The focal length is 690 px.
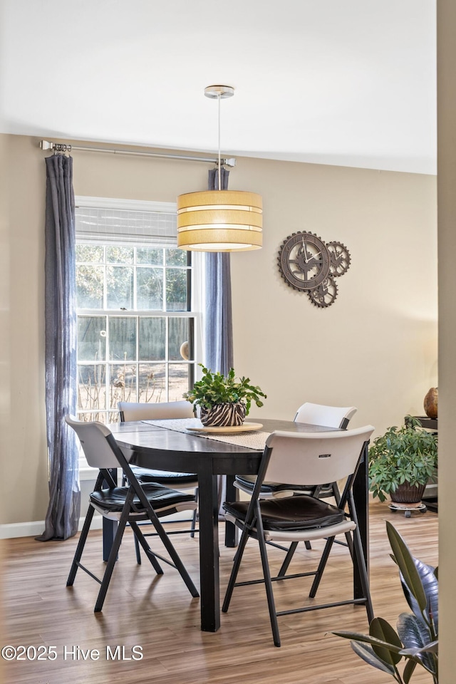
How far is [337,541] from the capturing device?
351cm

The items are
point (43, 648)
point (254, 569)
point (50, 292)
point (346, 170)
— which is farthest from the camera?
point (346, 170)

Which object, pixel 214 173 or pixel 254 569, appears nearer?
pixel 254 569

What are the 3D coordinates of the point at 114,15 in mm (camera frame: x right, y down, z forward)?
(-495, -1424, 2990)

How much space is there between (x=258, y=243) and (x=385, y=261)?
2498mm

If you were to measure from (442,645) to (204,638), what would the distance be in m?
1.97

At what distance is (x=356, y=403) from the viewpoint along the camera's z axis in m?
5.69

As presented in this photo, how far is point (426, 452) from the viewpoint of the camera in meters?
5.32

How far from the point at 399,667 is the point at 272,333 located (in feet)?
9.93

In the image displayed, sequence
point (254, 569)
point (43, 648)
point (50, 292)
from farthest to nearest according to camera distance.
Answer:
point (50, 292)
point (254, 569)
point (43, 648)

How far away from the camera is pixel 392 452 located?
532 centimetres

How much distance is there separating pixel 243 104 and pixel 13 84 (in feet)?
4.34

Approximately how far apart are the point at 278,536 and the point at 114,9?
2351 mm

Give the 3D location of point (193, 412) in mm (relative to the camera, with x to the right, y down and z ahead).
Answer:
(-235, 482, 4664)

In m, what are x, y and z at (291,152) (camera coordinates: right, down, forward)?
(0.48, -1.43, 5.18)

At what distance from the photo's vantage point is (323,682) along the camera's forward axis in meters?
2.53

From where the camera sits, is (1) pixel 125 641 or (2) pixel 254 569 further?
(2) pixel 254 569

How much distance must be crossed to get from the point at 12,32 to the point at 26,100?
914 millimetres

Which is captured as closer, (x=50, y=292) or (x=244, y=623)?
(x=244, y=623)

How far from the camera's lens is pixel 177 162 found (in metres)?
5.13

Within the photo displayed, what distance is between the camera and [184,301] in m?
5.25

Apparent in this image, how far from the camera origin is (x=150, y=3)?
114 inches

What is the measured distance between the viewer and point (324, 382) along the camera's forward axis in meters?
5.57
